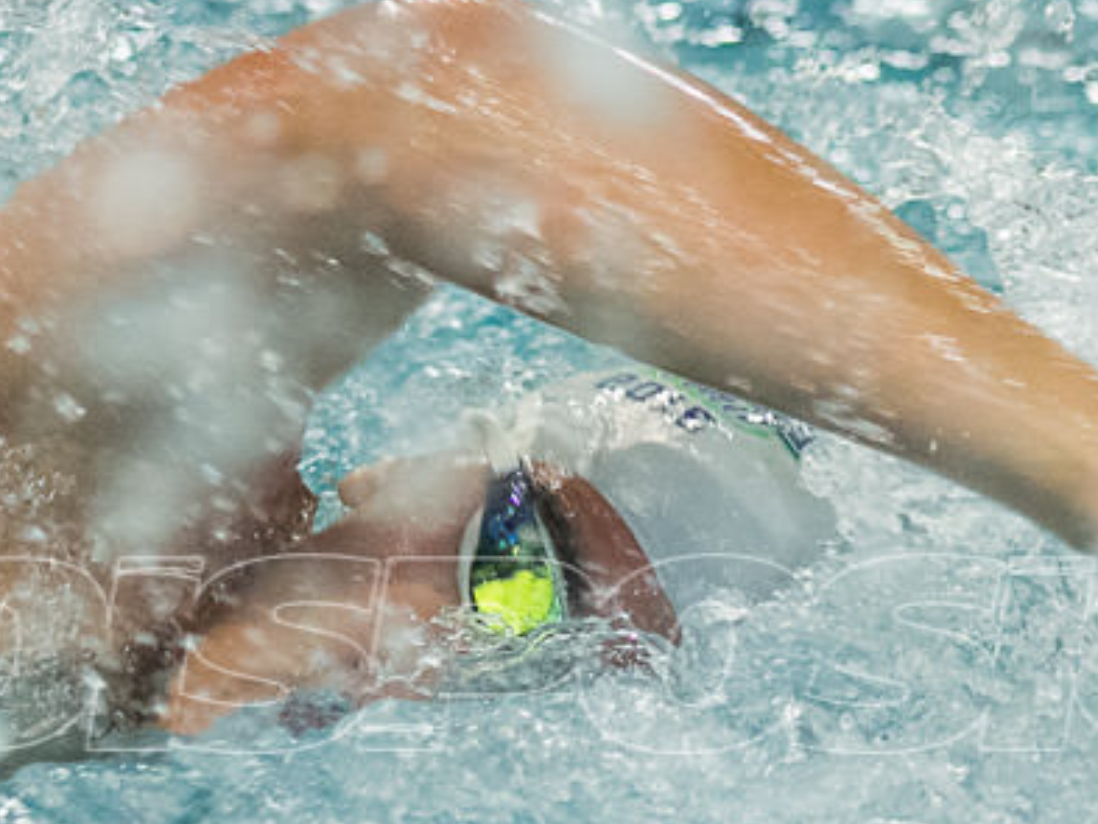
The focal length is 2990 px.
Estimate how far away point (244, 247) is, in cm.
93.1
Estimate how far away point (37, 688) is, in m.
1.010
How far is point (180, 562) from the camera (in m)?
1.009
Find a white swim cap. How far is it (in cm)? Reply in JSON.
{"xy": [683, 479], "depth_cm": 104.8}
